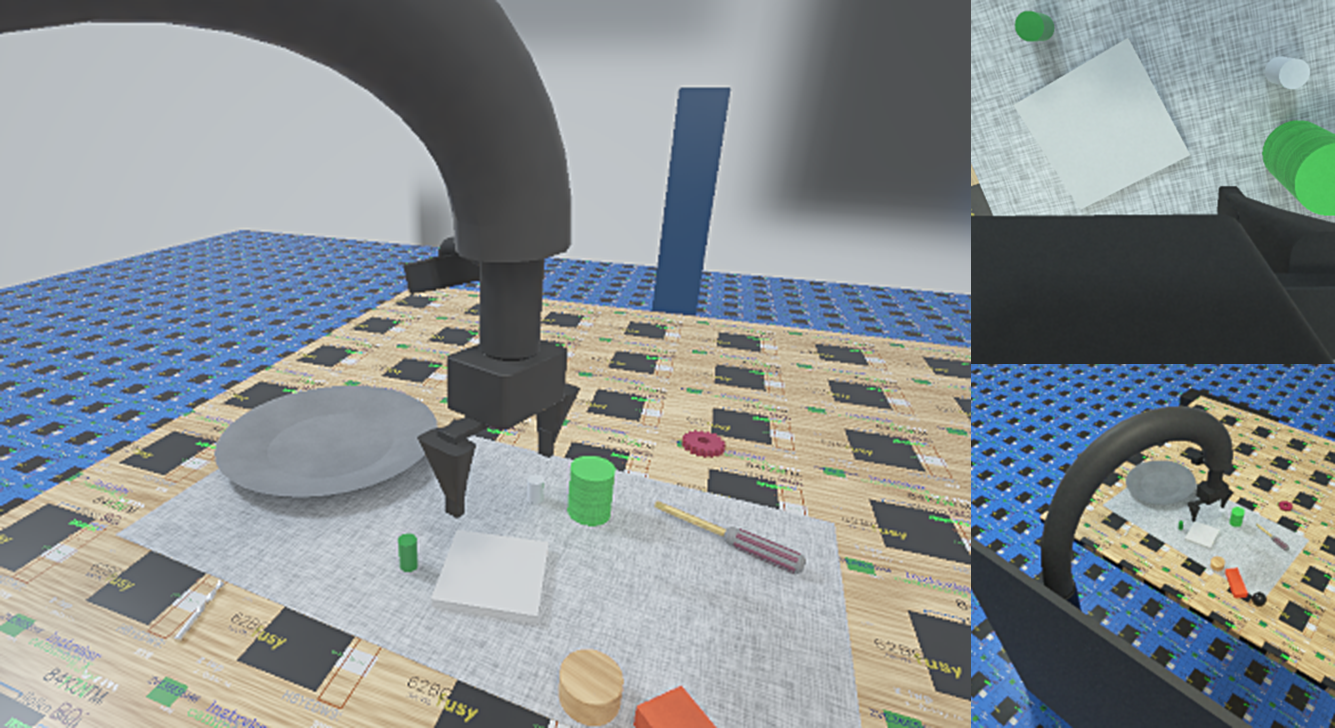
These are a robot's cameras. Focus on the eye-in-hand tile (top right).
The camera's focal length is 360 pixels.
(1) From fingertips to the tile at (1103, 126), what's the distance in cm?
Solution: 9
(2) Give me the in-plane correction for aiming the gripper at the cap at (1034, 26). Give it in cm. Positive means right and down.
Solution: (-3, -7)
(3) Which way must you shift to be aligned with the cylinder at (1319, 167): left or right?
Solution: right
